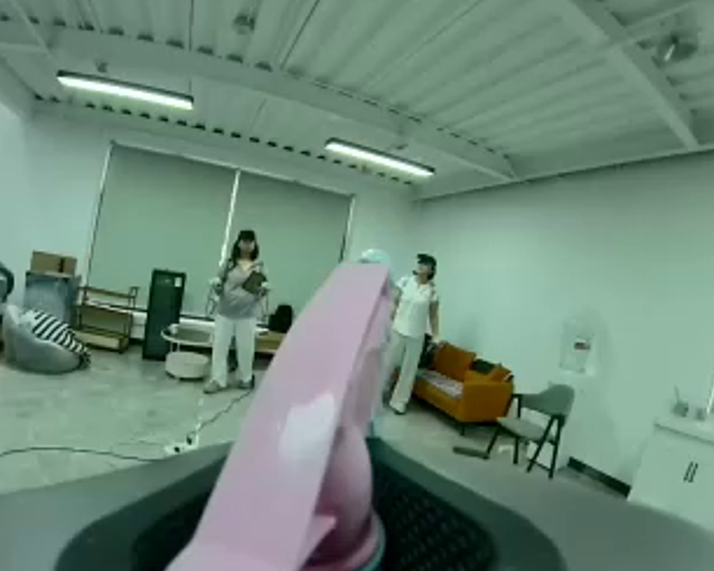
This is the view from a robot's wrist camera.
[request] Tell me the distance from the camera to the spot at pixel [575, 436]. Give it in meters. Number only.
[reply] 3.26
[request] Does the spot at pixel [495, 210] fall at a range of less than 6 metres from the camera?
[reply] Yes
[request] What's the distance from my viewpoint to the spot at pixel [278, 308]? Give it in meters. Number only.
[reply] 5.55
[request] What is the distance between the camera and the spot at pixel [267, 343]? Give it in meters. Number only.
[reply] 4.73
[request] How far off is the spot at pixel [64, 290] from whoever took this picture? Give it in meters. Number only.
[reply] 3.50
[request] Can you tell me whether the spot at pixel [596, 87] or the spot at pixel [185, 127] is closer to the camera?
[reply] spot at pixel [596, 87]
